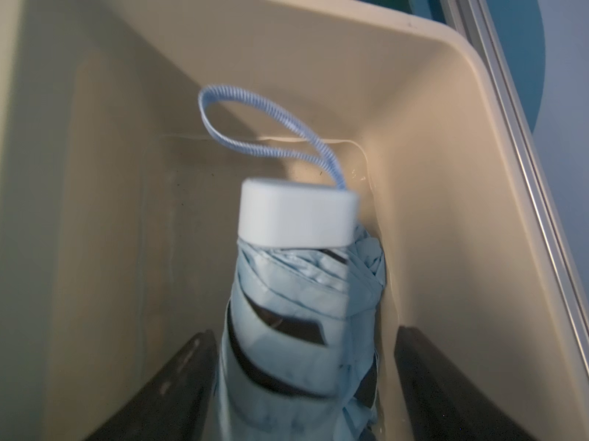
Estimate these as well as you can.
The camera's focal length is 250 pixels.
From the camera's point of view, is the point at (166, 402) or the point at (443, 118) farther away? the point at (443, 118)
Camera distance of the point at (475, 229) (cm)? 15.3 centimetres
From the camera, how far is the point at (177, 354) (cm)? 8.0 centimetres
